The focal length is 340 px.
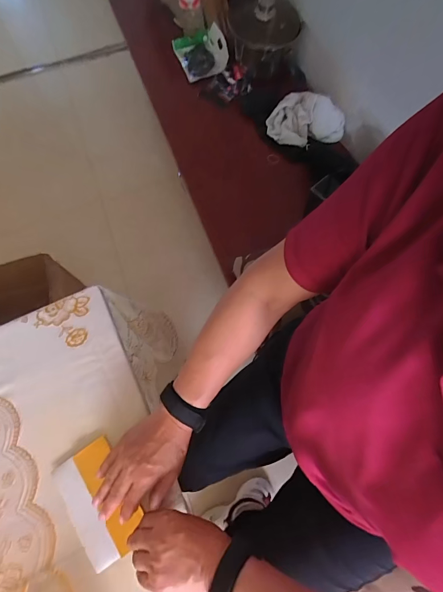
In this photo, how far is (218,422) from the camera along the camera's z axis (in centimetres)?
51.5

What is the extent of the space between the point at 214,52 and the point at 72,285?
2.455ft

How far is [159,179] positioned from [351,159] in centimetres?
64.0

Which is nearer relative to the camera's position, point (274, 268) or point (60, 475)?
point (274, 268)

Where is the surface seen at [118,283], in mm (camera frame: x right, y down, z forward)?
(-430, -53, 1406)

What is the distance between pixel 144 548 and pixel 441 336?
0.37 meters

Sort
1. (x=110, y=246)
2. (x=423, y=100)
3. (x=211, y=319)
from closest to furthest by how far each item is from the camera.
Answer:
1. (x=211, y=319)
2. (x=423, y=100)
3. (x=110, y=246)

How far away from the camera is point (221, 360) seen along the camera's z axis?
1.324 ft

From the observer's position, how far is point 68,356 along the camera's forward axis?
0.51 meters

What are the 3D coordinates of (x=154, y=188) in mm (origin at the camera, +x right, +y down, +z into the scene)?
(-243, -389, 1226)

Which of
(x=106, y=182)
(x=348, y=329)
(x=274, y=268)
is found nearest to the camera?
(x=348, y=329)

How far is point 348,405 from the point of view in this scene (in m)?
0.25

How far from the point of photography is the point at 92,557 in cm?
41.8

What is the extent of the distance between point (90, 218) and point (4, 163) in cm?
63.5

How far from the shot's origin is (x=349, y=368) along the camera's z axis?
9.68 inches

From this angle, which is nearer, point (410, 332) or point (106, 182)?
point (410, 332)

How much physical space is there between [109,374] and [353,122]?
75.1cm

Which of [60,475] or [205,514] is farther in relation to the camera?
[205,514]

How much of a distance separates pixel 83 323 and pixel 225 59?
0.88 meters

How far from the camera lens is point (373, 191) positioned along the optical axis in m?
0.24

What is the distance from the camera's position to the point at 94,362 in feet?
1.67

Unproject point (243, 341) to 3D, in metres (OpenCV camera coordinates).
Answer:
(0.026, 0.054, 0.400)

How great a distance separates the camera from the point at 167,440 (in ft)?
1.37
